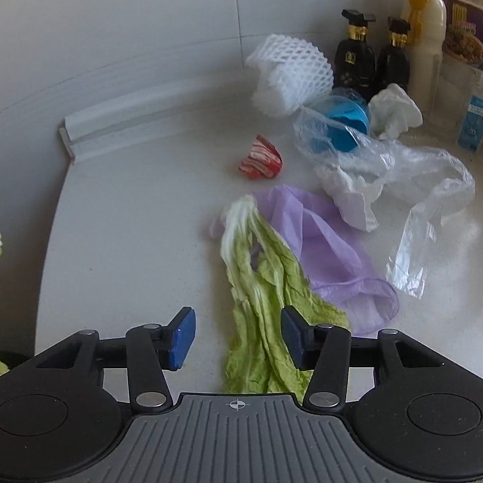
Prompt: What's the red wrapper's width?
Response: 37 millimeters

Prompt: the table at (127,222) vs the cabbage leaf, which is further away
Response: the table

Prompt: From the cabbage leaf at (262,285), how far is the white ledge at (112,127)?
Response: 298 millimeters

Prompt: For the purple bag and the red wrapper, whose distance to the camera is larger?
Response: the red wrapper

